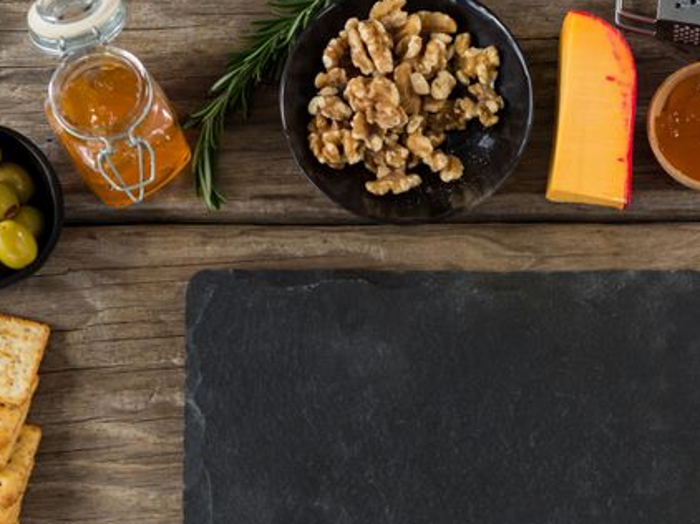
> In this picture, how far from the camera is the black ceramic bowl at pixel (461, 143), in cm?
79.0
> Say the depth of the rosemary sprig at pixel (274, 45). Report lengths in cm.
78.7
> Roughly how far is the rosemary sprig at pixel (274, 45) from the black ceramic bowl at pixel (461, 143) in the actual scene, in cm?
9.8
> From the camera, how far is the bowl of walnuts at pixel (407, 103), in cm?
76.5
